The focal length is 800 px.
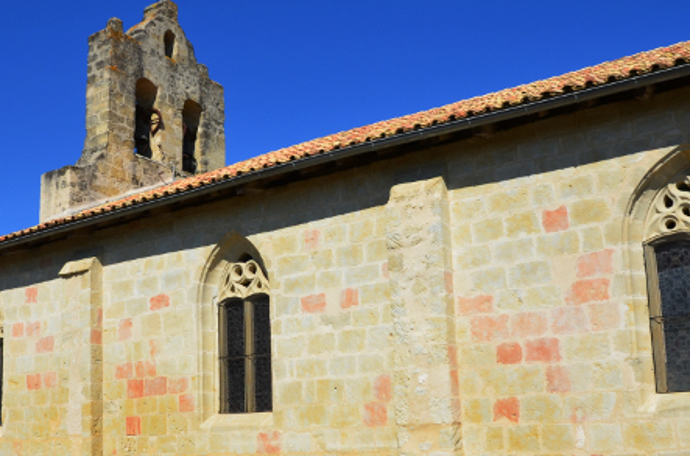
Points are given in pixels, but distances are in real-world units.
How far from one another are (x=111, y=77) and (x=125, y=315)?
7122 millimetres

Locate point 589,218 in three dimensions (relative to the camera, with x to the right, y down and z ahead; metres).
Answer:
(2.33, -0.08, 7.84)

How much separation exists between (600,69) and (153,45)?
1137 cm

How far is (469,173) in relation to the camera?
8.63m

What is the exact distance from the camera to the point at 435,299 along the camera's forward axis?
8279 millimetres

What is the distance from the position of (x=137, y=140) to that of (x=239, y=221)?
8.33 m

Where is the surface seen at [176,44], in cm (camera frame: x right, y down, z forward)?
(-387, -419, 1861)

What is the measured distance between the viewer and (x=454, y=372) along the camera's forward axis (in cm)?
811

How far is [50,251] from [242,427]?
4655 mm

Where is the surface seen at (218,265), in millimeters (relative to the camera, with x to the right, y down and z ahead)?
(-1670, 496, 10514)

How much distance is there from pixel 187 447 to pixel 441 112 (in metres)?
5.21

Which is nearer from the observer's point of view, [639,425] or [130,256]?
[639,425]

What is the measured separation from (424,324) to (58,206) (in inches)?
416

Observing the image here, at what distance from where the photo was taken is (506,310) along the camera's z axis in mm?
8081

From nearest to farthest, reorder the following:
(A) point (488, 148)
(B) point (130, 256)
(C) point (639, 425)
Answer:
1. (C) point (639, 425)
2. (A) point (488, 148)
3. (B) point (130, 256)

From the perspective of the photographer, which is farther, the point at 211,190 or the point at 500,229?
the point at 211,190

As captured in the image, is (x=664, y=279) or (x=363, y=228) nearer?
(x=664, y=279)

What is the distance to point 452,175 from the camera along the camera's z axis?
8.74m

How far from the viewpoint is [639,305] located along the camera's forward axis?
24.7 feet

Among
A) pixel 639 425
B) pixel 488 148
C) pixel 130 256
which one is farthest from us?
pixel 130 256

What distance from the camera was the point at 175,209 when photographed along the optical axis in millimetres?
10848

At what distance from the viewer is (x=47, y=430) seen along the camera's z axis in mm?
11334

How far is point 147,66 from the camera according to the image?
689 inches
